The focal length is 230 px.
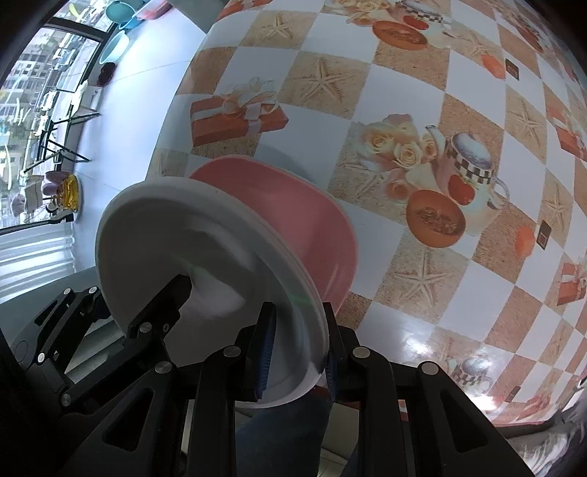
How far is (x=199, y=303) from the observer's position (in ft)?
0.458

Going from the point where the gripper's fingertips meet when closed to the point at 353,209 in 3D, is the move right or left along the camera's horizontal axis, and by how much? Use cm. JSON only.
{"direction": "right", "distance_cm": 4.2}

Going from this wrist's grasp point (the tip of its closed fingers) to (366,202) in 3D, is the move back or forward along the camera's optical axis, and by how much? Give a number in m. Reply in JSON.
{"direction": "forward", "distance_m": 0.031}

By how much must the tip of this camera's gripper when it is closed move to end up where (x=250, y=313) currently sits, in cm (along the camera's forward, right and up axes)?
(0.6, -3.0, -0.3)

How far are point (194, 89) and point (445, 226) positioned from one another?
0.875 feet

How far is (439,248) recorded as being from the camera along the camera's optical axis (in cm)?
15.1

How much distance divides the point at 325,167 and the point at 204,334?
15.1 centimetres

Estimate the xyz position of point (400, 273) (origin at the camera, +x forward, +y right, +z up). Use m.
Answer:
(0.163, 0.081, -0.018)

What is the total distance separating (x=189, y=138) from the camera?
185 mm

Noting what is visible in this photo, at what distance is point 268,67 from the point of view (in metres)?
0.155

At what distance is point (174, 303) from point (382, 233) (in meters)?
0.149

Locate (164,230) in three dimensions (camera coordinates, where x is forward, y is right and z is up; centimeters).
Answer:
(10.8, -7.1, 1.1)

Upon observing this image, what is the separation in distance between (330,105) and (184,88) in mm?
161

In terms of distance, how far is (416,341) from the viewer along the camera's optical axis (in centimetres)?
16.7

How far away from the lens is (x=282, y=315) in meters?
0.116

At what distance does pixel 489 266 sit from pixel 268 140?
0.215 metres

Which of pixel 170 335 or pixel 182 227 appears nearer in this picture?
pixel 182 227

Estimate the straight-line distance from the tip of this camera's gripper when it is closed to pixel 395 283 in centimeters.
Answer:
8.6

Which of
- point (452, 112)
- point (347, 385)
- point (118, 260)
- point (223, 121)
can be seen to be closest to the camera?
point (347, 385)

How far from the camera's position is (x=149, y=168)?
20.3 cm

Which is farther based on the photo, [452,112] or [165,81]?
[165,81]

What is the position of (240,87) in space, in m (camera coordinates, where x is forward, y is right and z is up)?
(0.164, -0.050, 0.149)

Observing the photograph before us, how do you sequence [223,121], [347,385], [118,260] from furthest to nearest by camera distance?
1. [223,121]
2. [118,260]
3. [347,385]

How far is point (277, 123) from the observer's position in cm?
16.4

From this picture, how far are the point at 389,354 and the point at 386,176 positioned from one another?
151 mm

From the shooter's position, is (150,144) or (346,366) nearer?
(346,366)

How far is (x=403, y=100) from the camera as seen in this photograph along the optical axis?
135 mm
